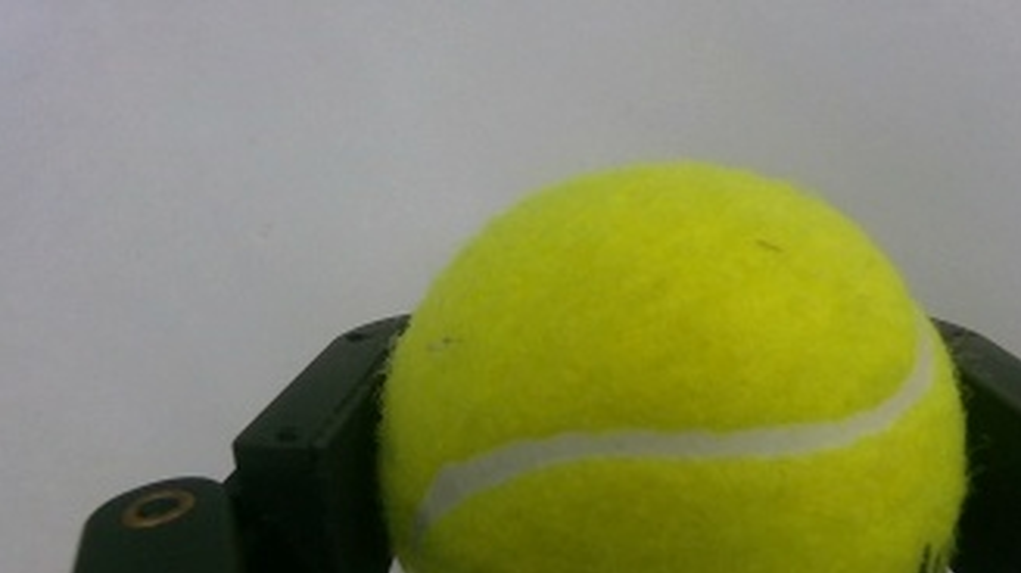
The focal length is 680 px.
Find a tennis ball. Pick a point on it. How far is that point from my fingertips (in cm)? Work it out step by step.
Where the fingertips would meet: pixel (656, 412), depth ~ 11.2 cm
Tennis ball: pixel (673, 456), depth ~ 5.9 cm
Ahead = object depth - fingertip depth = 5.9 - 11.2 = -5.3 cm
Right of the fingertips ~ -0.3 cm
Down from the fingertips ~ 0.1 cm
Straight-line distance = sqrt(ahead**2 + right**2 + down**2) = sqrt((-5.3)**2 + (-0.3)**2 + 0.1**2) = 5.3 cm
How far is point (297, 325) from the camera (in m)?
0.17
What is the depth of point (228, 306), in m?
0.17
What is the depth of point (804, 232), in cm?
7.0
